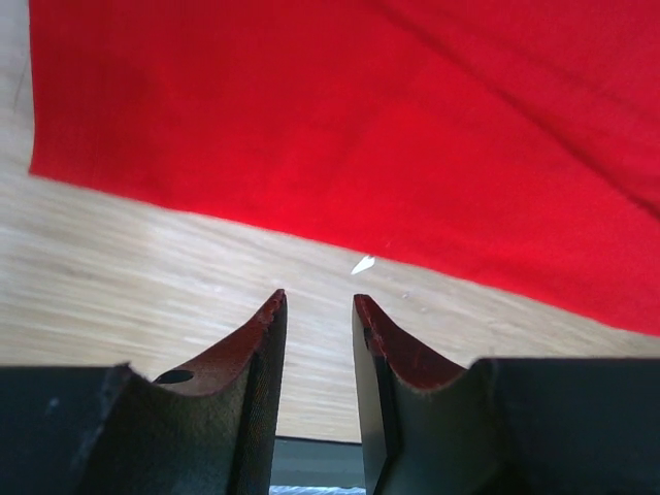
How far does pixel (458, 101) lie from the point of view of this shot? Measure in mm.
That's 173 millimeters.
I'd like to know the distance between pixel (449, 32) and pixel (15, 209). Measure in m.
Close to 0.195 meters.
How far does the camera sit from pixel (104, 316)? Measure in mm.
Its depth is about 230 millimeters.
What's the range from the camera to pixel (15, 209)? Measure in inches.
Roughly 6.9 inches.
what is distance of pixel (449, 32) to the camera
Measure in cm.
Pixel (449, 32) sits about 15.3 centimeters away.
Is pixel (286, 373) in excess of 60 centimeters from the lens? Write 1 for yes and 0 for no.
0
